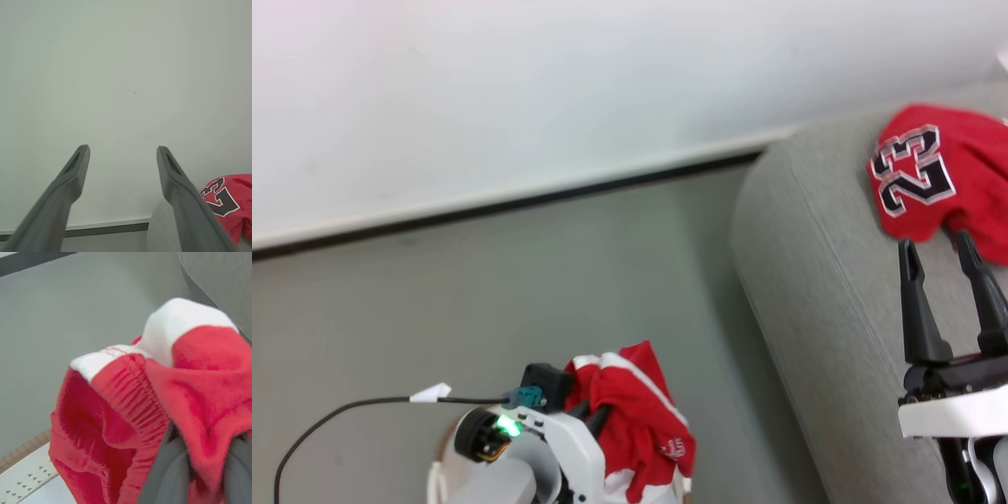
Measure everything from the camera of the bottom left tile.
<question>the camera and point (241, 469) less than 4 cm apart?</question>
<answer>no</answer>
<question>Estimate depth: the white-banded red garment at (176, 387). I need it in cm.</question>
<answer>Around 8 cm.</answer>
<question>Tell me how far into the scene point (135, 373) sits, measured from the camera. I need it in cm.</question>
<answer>I'd estimate 10 cm.</answer>
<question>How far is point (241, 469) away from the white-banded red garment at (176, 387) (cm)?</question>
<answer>roughly 3 cm</answer>
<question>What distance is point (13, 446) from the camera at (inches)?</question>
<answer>It's roughly 18 in from the lens.</answer>
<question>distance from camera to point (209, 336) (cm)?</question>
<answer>Roughly 9 cm.</answer>
